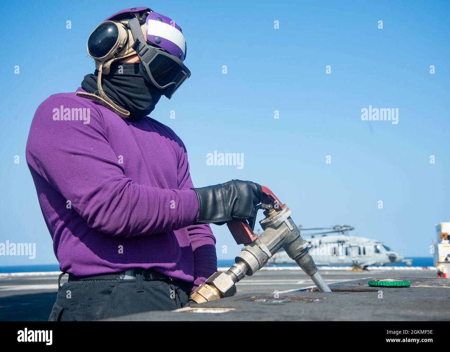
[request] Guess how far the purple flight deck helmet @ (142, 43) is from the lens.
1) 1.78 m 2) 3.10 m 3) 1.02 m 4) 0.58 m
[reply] 1) 1.78 m
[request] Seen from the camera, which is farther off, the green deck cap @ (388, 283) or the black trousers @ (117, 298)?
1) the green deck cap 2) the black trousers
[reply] 1) the green deck cap
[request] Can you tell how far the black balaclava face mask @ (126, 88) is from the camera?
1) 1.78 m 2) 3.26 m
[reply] 1) 1.78 m
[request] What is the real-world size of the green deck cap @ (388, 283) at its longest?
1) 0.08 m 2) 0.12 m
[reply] 2) 0.12 m
